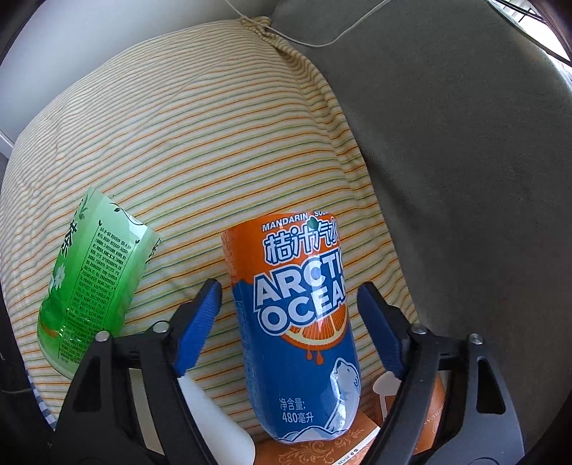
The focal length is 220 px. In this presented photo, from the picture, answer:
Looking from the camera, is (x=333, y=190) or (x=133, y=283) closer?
(x=133, y=283)

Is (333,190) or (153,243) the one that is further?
(333,190)

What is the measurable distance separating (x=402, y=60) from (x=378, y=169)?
0.322 feet

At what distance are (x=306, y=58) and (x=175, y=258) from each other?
0.739ft

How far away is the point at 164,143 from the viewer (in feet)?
0.485

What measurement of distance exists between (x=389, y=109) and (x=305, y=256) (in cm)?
14.6

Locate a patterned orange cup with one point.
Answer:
[322,447]

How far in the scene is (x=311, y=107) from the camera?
18.2 centimetres

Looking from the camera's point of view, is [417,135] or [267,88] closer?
[417,135]

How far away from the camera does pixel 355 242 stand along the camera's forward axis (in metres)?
0.158

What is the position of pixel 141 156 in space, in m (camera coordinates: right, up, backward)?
(-0.117, 0.056, -0.142)

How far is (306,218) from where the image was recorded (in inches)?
3.44

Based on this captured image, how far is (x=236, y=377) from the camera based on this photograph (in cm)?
11.9

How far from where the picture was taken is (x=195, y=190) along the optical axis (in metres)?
0.144

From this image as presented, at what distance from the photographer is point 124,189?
13.3 cm

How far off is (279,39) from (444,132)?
225mm

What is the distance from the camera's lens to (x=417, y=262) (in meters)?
0.170

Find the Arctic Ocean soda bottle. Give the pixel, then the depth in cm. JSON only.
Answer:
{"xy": [304, 322], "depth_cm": 7.8}

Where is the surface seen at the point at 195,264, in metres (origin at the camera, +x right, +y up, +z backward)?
(-0.059, -0.024, -0.133)
